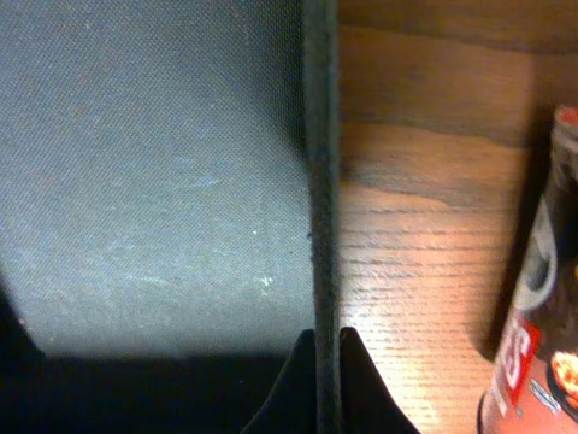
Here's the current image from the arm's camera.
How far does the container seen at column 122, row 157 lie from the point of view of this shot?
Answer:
about 12.0 cm
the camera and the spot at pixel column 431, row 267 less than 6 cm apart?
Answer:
no
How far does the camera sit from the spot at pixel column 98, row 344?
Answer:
about 14.8 cm
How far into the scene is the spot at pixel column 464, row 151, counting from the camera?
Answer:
about 11.4 cm
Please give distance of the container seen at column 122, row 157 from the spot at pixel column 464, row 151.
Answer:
about 10.3 cm
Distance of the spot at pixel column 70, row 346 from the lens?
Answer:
about 14.9 cm
